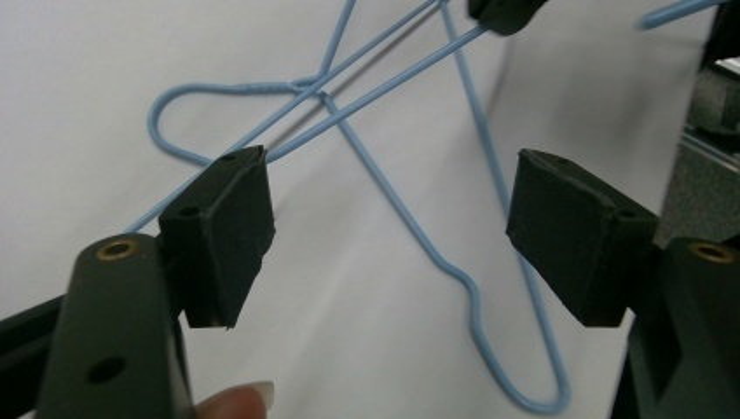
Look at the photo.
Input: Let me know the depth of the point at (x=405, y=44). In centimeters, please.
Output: 26.0
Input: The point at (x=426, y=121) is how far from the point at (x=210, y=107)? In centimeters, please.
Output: 13.0
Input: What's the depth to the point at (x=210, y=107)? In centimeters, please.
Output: 21.9
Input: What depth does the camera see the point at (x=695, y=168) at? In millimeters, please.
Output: 1086
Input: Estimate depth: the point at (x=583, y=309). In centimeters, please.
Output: 8.4
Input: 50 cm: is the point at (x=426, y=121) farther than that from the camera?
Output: no
